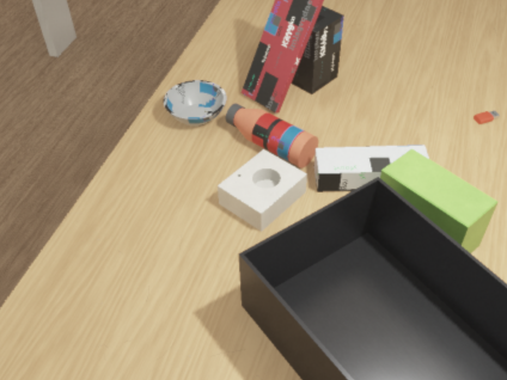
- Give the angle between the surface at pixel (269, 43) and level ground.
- Approx. 58 deg
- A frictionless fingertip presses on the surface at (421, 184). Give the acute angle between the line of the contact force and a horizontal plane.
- Approx. 90 deg
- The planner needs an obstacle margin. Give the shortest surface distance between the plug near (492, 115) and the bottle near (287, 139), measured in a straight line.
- Approx. 9 inches
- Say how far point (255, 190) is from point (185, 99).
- Approx. 9 inches
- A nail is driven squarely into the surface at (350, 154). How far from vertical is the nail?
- Approx. 0 deg
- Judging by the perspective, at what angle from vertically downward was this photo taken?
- Approx. 44 deg
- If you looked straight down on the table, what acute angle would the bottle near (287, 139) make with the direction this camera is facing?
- Approx. 50 deg
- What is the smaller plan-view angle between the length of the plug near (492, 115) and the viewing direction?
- Approx. 69 deg
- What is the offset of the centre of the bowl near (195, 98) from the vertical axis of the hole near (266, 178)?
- Approx. 8 inches
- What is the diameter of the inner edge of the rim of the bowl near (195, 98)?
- Approx. 3 inches
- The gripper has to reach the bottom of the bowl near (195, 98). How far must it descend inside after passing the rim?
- Approx. 1 inch
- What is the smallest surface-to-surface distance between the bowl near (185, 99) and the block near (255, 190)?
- Approx. 4 inches
